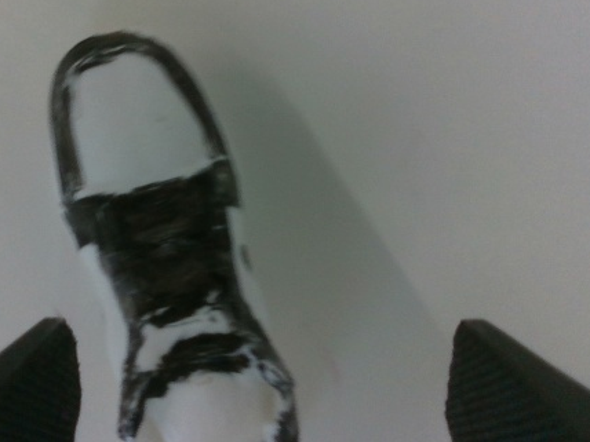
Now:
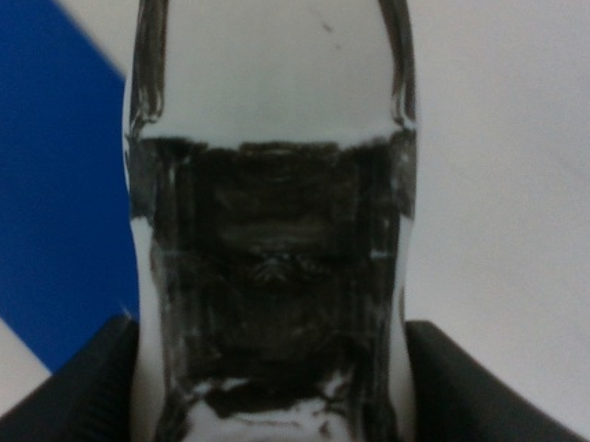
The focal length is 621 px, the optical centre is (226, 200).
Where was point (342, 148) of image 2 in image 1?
moved
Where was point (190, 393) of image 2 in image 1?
moved
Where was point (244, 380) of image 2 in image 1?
moved
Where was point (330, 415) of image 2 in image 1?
moved
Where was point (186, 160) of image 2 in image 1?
moved
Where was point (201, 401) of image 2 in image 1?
moved
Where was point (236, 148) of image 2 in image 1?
moved
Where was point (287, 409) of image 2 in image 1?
moved
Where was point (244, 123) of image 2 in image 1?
moved
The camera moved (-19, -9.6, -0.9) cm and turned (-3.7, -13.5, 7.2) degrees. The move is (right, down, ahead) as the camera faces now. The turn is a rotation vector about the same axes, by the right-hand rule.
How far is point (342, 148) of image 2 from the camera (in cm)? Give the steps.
Same point in image 1: it moved, so can't triangulate
Depth by eye ≈ 8.6 cm
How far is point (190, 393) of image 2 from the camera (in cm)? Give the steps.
Same point in image 1: it moved, so can't triangulate
Depth by eye ≈ 8.3 cm
